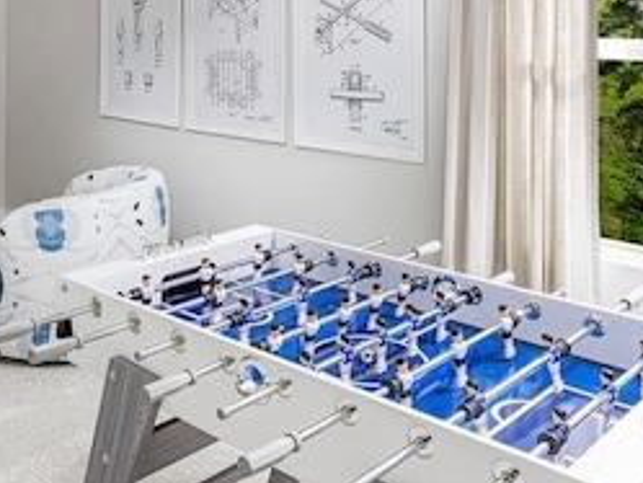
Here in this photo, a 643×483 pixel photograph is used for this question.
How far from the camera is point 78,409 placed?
3.36 m

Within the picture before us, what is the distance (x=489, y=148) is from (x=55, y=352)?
1.95 m

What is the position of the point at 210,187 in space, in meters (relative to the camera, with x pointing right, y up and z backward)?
(-0.57, 0.27, -4.69)

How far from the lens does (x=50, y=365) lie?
3.78 m

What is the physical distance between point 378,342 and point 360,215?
7.04 ft

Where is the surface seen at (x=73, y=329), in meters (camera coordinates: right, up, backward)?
(-0.58, -0.21, -2.13)

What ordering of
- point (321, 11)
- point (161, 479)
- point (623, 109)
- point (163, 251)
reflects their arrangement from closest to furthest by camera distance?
point (163, 251) < point (161, 479) < point (623, 109) < point (321, 11)

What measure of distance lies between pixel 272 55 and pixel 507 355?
2.72 m

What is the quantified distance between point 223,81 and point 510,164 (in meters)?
1.77

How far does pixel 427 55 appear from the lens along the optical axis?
371cm

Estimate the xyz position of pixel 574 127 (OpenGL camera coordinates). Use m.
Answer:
(0.82, 0.37, -3.16)

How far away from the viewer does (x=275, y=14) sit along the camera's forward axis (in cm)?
427

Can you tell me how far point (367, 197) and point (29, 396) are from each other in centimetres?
161

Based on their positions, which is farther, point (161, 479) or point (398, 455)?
point (161, 479)

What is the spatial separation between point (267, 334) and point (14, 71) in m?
4.57

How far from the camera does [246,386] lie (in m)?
1.60

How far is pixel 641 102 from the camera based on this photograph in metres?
3.35

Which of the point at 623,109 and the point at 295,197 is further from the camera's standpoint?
the point at 295,197

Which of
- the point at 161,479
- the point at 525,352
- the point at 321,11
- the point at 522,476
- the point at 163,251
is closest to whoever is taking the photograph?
the point at 522,476

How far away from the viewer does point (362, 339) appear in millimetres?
1939

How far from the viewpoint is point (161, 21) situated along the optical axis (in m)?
4.85

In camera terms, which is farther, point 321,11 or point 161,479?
point 321,11

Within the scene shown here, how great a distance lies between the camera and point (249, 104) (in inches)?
175
